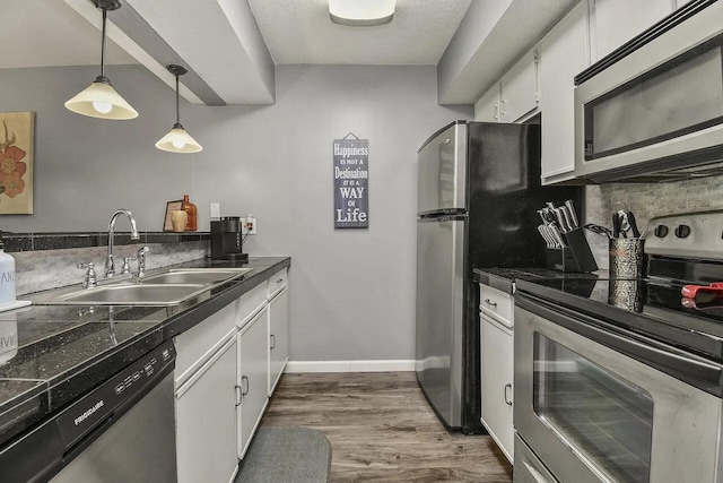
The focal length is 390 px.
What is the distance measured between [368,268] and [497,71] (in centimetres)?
160

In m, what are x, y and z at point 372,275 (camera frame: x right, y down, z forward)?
(0.08, 0.26, 3.01)

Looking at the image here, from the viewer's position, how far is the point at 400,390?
8.64ft

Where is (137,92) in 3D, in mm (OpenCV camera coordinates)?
(-1668, -1109, 2904)

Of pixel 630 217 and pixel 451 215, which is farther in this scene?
pixel 451 215

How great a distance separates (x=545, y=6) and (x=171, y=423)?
6.81 ft

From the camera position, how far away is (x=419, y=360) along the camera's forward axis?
2.73 m

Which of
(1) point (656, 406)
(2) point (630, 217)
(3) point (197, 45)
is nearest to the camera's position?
(1) point (656, 406)

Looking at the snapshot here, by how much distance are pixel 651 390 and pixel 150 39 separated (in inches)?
95.3

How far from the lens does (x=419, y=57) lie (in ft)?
9.34

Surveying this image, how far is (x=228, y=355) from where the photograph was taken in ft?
4.87

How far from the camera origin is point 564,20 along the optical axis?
174 cm

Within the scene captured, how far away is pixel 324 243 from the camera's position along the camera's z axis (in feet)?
9.80

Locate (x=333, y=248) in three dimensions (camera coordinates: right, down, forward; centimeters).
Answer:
(-21, 5, 299)

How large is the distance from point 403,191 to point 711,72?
212 centimetres

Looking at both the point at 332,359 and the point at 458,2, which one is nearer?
the point at 458,2

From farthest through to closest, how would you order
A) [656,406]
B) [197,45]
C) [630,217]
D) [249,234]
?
[249,234]
[197,45]
[630,217]
[656,406]

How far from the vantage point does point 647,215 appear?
161 centimetres

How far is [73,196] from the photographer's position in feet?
9.39

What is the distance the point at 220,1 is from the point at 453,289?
172 centimetres

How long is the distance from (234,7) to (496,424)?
233cm

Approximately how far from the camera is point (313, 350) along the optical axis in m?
3.00
